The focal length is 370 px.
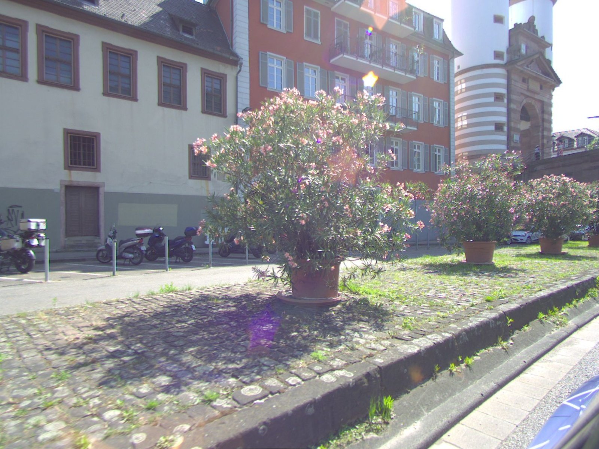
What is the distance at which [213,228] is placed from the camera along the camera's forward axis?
15.2 ft

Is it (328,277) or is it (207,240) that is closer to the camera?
(207,240)

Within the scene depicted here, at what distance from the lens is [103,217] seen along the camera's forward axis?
52.4 feet

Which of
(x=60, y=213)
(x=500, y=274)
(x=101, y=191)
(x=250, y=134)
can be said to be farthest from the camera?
(x=101, y=191)

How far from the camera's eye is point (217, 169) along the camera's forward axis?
13.6 ft

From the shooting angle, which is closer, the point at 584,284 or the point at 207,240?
the point at 207,240

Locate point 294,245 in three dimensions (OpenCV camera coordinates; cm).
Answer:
(-7, 23, 433)

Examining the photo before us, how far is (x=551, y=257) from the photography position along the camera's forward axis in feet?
39.9

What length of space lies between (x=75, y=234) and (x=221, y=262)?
21.7 feet

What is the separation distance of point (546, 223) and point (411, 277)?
30.8ft

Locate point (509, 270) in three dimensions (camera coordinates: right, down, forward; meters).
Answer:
(4.69, 0.99, 8.65)

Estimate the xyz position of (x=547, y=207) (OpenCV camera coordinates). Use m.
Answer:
(8.58, -0.58, 13.49)

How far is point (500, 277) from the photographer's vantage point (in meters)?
7.53

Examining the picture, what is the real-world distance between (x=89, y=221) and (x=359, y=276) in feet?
43.5

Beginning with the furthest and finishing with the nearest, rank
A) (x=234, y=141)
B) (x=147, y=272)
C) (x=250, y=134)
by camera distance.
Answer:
1. (x=147, y=272)
2. (x=250, y=134)
3. (x=234, y=141)

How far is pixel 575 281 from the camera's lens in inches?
279

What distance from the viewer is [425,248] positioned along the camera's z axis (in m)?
24.4

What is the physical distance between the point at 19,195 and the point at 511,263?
1716cm

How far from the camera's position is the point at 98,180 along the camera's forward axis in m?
15.8

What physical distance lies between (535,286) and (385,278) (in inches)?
94.4

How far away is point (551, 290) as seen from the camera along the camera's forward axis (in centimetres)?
618

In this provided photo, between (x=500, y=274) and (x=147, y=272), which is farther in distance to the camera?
(x=147, y=272)

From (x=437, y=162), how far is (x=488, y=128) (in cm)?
563
